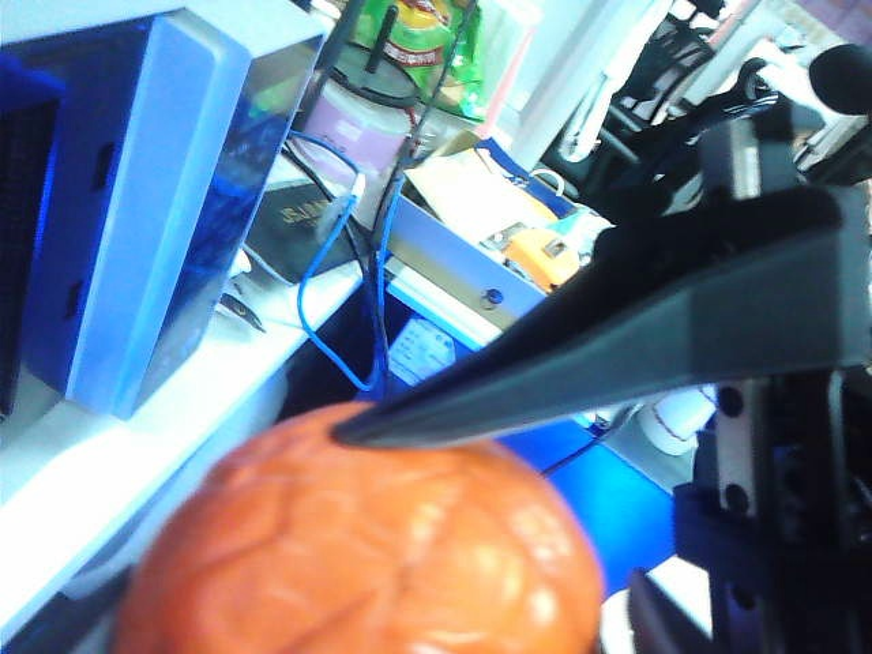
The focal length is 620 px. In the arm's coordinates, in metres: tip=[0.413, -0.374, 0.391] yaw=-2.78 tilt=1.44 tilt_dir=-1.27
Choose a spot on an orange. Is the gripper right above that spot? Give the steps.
Orange: at (361, 538)
Spot straight below the gripper: (387, 576)
Gap right in the picture ≈ -0.010 m
Gap up in the picture ≈ -0.007 m, after correcting for the viewing angle (in raw pixels, the point is above the landing spot)
Picture right, in the arm's axes = (cos(yaw), sin(yaw)) = (cos(-2.78), sin(-2.78)) = (-0.935, -0.354)
Picture up, in the arm's axes = (-sin(yaw), cos(yaw)) = (0.354, -0.935)
Move = gap right * picture right + gap up * picture up = -0.010 * (-0.935, -0.354) + (-0.007) * (0.354, -0.935) = (0.007, 0.010) m
Target = tip + move = (0.413, -0.374) + (0.007, 0.010) = (0.420, -0.364) m
Length of the move = sqrt(0.007^2 + 0.010^2) = 0.012 m
Lined up (within 0.02 m)? 0.012 < 0.02, so yes
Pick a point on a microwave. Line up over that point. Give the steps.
Microwave: at (130, 205)
Spot straight below the gripper: (387, 576)
Gap right in the picture ≈ -0.104 m
Gap up in the picture ≈ 0.199 m
Picture right, in the arm's axes = (cos(yaw), sin(yaw)) = (cos(-2.78), sin(-2.78)) = (-0.935, -0.354)
Picture up, in the arm's axes = (-sin(yaw), cos(yaw)) = (0.354, -0.935)
Move = gap right * picture right + gap up * picture up = -0.104 * (-0.935, -0.354) + 0.199 * (0.354, -0.935) = (0.168, -0.149) m
Target = tip + move = (0.413, -0.374) + (0.168, -0.149) = (0.581, -0.523) m
Length of the move = sqrt(0.168^2 + (-0.149)^2) = 0.225 m
Lined up to begin with (within 0.02 m)? 0.225 >= 0.02, so no
